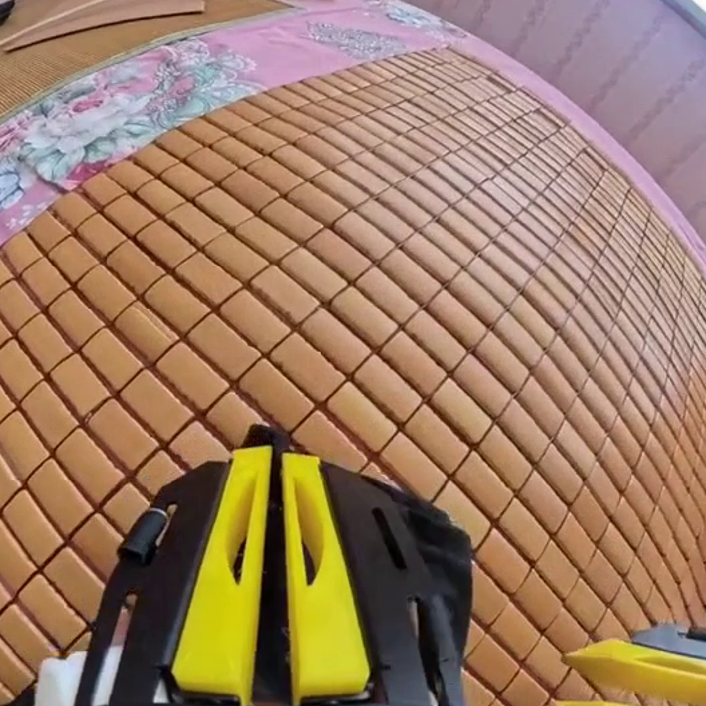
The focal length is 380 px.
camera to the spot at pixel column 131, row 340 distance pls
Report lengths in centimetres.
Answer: 19.1 cm
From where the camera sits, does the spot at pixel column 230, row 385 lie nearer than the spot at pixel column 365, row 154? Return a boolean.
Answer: true
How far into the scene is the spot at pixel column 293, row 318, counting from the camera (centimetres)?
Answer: 22.0 cm
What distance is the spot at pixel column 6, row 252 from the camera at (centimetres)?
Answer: 19.6 cm
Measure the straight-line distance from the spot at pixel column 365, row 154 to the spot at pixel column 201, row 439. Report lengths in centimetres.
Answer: 25.7 cm
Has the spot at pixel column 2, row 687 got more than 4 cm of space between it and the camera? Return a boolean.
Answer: true
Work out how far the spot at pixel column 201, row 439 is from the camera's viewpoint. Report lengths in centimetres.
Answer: 17.8 cm
